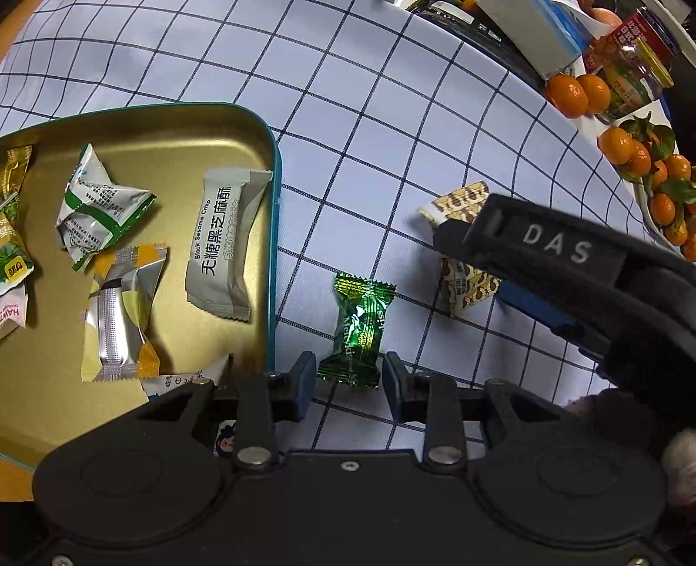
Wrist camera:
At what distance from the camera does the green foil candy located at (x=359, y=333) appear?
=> 165mm
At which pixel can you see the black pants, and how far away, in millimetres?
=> black pants not visible
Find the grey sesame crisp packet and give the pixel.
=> (x=224, y=244)
